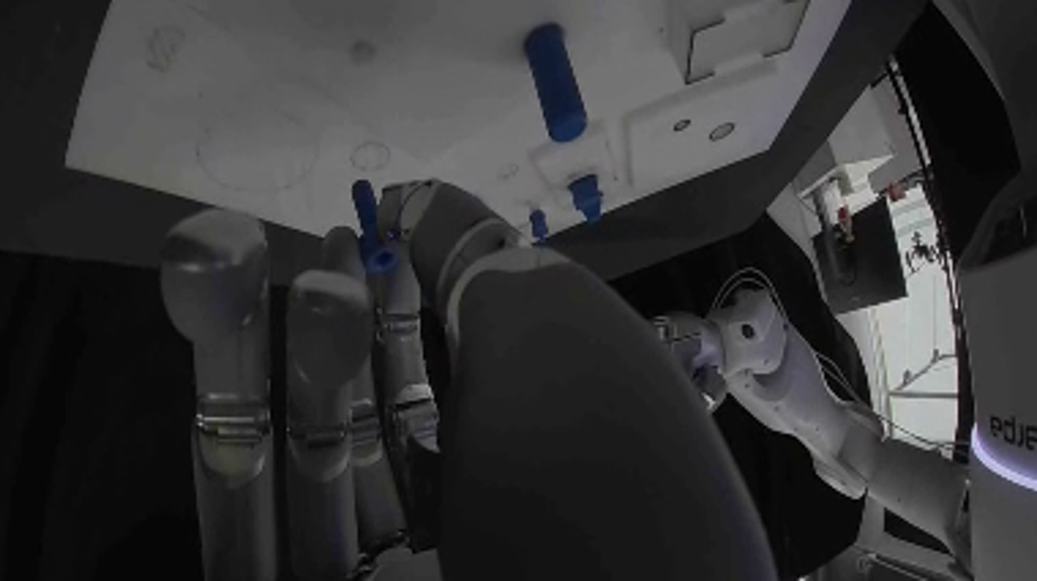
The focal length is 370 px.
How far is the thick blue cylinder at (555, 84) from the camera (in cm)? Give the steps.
True size ≈ 3.9 cm
Edge pixels: (540, 29), (571, 139)
Apparent size = √((571 − 540)² + (139 − 29)²) = 114 px
Depth = focal length × true size / apparent size = 370 × 3.9 / 114 = 12.7 cm
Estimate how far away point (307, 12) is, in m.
0.092
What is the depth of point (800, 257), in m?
1.145
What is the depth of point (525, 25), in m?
0.124
